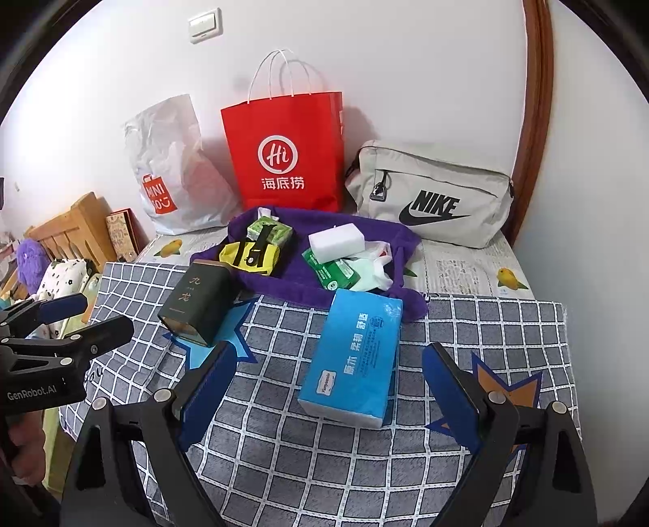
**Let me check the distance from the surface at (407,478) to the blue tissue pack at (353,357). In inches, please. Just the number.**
5.9

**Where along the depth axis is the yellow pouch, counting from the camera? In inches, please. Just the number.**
16.8

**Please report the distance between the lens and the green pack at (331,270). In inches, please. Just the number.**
15.8

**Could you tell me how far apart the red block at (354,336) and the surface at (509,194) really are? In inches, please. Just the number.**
Can't see any red block.

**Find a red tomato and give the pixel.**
Not in frame.

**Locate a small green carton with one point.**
(270,231)

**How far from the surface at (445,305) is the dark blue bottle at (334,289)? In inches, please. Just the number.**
Not visible.

